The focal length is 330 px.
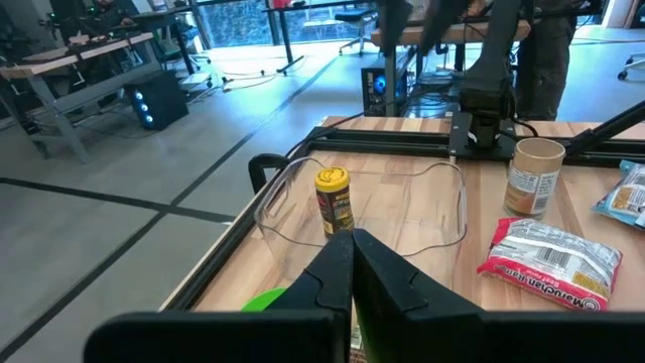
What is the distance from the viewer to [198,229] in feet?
6.564

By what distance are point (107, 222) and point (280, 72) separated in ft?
10.104

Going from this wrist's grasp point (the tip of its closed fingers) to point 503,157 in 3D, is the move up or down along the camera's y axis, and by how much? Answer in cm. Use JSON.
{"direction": "up", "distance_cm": 6.9}

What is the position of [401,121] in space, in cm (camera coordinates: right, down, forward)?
(19.6, -16.1, 83.0)

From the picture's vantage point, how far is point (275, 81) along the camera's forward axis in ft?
14.040

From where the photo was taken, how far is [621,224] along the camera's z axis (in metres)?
0.456

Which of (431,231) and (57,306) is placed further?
(57,306)

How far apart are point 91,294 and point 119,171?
1.441 metres

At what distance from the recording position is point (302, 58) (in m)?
4.916

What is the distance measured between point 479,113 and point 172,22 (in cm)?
418.7

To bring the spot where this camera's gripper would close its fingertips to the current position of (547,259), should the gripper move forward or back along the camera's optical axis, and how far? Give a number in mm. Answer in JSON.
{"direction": "forward", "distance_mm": 267}

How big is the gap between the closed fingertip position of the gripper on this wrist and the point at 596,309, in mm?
373

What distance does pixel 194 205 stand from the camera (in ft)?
7.303

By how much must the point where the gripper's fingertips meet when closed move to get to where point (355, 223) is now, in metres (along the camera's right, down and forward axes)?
(0.041, 0.045, 0.430)

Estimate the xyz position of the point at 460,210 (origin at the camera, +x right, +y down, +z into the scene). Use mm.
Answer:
(221, 42, 531)

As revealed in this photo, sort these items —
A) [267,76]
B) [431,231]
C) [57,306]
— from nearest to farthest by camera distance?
[431,231] → [57,306] → [267,76]

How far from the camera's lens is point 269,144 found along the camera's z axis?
282.0 cm

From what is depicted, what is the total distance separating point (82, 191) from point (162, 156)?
665 millimetres

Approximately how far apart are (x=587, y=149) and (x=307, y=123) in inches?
103.33

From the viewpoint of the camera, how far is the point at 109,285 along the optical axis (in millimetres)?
1710

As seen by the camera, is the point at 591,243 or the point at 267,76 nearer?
the point at 591,243

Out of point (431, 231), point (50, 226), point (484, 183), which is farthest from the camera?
point (50, 226)

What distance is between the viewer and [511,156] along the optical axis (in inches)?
23.59

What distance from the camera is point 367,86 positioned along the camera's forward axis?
8.685 ft

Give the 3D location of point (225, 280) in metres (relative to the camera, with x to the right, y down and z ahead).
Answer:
(-0.144, 0.140, 0.473)

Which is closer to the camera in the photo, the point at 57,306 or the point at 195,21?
the point at 57,306

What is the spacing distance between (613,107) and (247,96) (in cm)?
348.2
